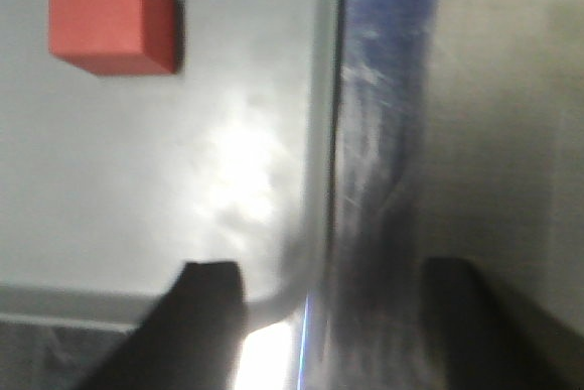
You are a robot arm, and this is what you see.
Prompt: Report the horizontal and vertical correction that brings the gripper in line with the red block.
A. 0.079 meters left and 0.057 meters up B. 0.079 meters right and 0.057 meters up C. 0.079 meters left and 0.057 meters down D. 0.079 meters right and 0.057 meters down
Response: A. 0.079 meters left and 0.057 meters up

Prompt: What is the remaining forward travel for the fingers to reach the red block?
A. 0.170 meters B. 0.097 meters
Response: B. 0.097 meters

